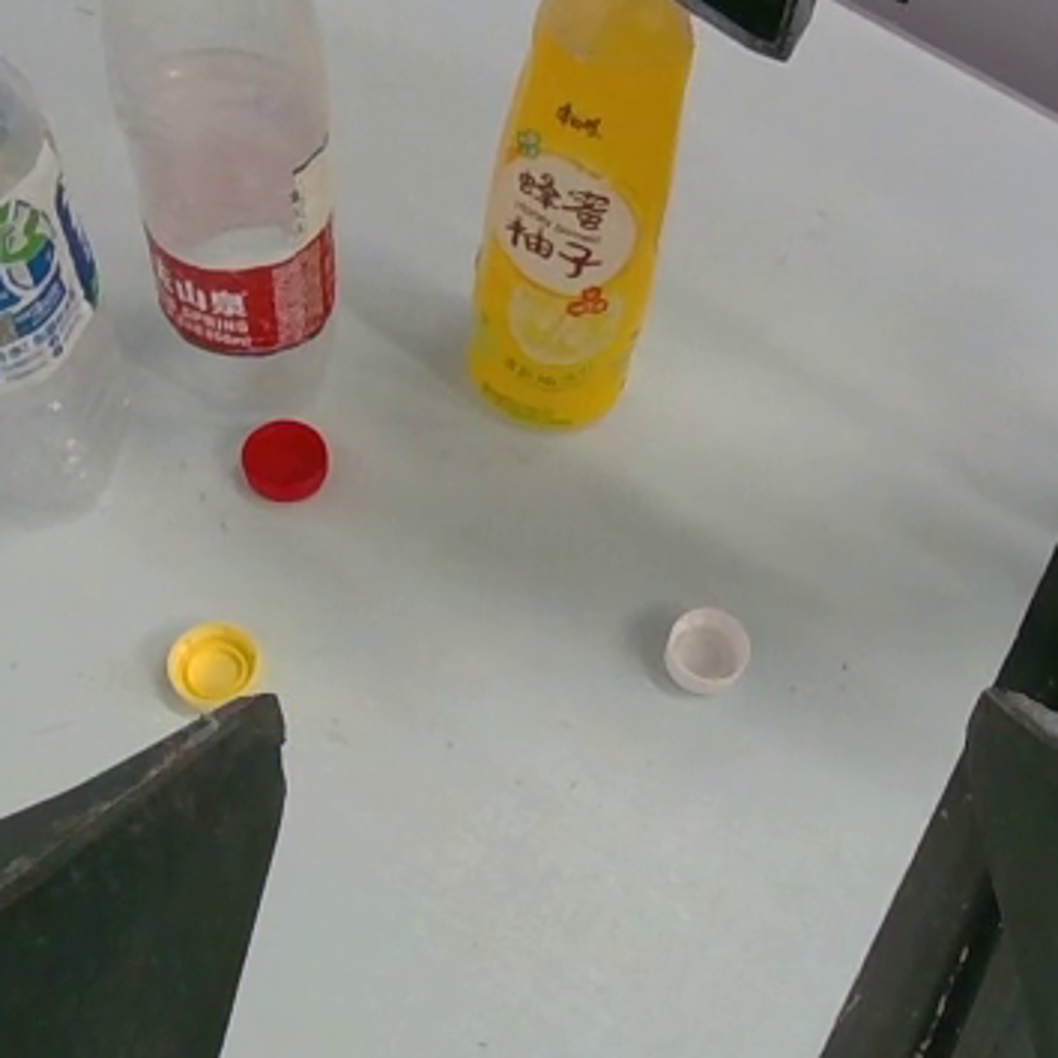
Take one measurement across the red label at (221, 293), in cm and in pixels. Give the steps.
Physical size ≈ 6.0 cm
Edge pixels: (160, 299), (333, 284)
Size in pixels = √((333 − 160)² + (299 − 284)²) = 174 px
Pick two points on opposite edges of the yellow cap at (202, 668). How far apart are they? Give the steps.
Physical size ≈ 3.2 cm
Edge pixels: (169, 684), (256, 644)
Size in pixels = √((256 − 169)² + (684 − 644)²) = 96 px
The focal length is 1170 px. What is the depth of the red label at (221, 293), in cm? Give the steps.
Distance = focal length × physical size ÷ size in pixels = 1170 × 6.0 ÷ 174 = 40.3 cm
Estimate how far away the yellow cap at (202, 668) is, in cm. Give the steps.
Distance = focal length × physical size ÷ size in pixels = 1170 × 3.2 ÷ 96 = 39.0 cm
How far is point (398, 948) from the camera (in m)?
0.380
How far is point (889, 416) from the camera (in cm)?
53.2
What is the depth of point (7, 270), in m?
0.328
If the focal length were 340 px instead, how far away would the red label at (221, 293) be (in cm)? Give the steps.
Distance = focal length × physical size ÷ size in pixels = 340 × 6.0 ÷ 174 = 11.7 cm
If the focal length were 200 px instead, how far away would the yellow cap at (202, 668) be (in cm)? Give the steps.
Distance = focal length × physical size ÷ size in pixels = 200 × 3.2 ÷ 96 = 6.7 cm
